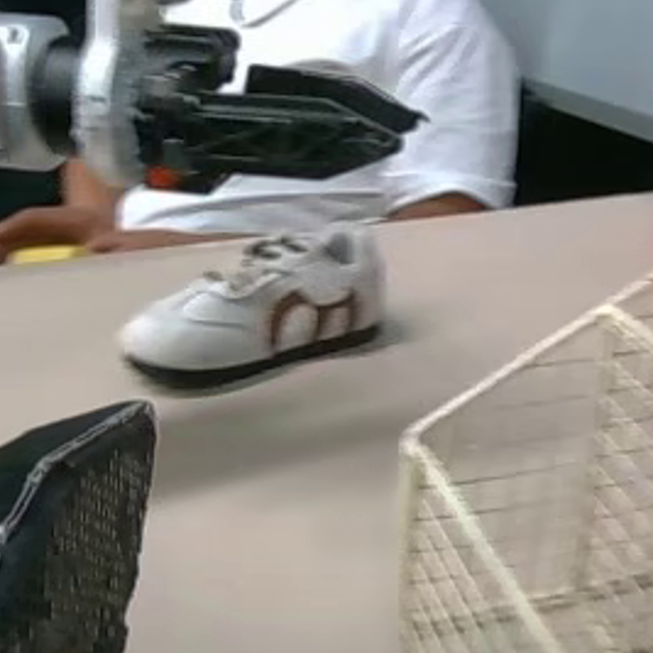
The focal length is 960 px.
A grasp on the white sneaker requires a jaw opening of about 5.9 centimeters.
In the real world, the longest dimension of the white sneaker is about 14.8 centimeters.
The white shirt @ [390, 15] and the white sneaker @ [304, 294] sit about 55.2 centimeters from each other.
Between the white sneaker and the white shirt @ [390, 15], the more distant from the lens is the white shirt.
